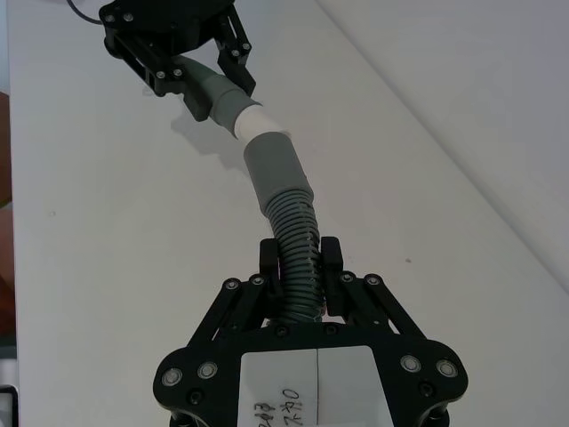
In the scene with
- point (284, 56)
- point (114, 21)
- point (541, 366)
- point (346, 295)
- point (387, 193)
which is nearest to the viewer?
point (346, 295)

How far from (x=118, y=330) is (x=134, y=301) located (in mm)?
23

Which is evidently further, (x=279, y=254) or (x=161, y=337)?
(x=161, y=337)

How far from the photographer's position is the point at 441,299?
0.300 metres

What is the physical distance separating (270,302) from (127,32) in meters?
0.187

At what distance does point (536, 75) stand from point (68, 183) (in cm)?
44.6

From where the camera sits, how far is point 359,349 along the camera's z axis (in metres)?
0.110

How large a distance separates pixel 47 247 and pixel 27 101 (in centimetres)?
18.2

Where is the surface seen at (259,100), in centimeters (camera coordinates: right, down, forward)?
(-3.1, -13.1, 40.5)

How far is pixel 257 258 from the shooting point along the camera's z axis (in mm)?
295

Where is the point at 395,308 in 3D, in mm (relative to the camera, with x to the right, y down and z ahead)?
(43, 38, 138)

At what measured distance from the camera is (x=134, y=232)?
0.293m

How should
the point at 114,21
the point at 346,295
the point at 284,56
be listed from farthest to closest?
the point at 284,56, the point at 114,21, the point at 346,295

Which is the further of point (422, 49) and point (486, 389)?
point (422, 49)

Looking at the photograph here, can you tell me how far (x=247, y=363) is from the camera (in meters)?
0.108

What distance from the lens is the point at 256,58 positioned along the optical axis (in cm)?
45.0

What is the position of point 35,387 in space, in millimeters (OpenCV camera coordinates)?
(-162, 112, 223)

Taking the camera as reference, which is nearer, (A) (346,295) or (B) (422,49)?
(A) (346,295)

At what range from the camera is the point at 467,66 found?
38.6 centimetres

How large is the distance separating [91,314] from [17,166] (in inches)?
6.48

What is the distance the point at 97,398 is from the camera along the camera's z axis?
22.4cm

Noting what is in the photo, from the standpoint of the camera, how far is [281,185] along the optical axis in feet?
0.579

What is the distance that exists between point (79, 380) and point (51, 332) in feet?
0.135
